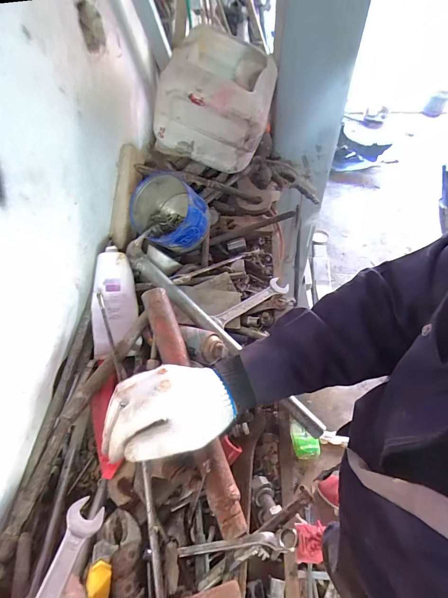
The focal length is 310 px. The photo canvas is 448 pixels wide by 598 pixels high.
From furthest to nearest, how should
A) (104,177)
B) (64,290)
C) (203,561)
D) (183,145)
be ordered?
(183,145)
(104,177)
(64,290)
(203,561)

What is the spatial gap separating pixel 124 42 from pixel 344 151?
7.257 feet

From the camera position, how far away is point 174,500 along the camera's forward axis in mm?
423

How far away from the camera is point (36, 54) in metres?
0.41

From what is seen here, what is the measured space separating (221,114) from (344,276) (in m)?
1.50

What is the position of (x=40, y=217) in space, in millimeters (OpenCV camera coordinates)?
(-255, -113, 432)

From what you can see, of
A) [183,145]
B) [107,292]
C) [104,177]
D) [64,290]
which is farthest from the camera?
[183,145]

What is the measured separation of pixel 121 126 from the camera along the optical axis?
0.70 meters

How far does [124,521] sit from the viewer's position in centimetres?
38.3

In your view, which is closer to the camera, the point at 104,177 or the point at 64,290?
the point at 64,290

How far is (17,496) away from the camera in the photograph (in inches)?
15.41

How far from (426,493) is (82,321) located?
1.640ft

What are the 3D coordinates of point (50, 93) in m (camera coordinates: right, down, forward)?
(-0.248, -0.294, 0.445)

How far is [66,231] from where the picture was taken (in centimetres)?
49.7

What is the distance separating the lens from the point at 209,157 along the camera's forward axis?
0.68 metres

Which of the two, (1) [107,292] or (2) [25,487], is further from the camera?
(1) [107,292]

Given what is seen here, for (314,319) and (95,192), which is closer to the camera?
(314,319)

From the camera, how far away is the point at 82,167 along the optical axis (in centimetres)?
53.5

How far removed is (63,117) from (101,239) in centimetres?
20.3

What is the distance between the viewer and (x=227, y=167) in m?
0.69

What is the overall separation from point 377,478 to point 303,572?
1.17 meters

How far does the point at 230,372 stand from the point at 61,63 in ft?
1.69

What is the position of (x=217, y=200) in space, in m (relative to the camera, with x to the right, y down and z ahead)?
(-0.017, -0.246, 0.777)
